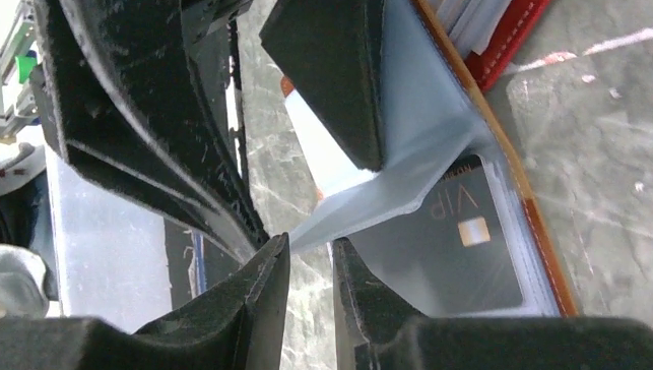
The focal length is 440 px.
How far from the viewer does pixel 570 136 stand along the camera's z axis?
0.465ft

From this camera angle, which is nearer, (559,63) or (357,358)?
(357,358)

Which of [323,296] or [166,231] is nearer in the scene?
[323,296]

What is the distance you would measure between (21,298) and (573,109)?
1.093 metres

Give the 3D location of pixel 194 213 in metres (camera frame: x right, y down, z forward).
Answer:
(-0.047, 0.010, 0.155)

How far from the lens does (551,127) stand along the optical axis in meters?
0.146

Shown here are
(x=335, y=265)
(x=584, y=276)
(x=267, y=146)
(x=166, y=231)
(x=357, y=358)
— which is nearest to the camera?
(x=357, y=358)

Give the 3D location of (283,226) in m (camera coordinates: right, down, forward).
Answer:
(-0.025, 0.024, 0.255)

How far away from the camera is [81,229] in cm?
55.9

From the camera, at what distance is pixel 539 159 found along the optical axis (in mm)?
149

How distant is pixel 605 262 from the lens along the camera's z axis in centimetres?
13.6

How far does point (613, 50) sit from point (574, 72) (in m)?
0.012

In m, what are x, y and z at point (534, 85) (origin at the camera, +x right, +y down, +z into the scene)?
(0.070, -0.033, 0.149)

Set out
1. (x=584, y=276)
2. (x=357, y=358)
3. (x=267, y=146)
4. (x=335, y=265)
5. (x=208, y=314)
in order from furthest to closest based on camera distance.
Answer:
(x=267, y=146), (x=584, y=276), (x=335, y=265), (x=208, y=314), (x=357, y=358)

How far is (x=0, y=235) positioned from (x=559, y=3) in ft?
3.589

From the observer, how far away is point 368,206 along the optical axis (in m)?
0.163

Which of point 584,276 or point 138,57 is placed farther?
point 584,276

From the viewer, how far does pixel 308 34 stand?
167 mm

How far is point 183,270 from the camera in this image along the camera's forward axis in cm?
34.3

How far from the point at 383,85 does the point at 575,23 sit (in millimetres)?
67

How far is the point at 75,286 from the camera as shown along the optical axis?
0.603 m

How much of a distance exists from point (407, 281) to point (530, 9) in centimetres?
11.4

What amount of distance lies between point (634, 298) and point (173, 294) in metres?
0.321
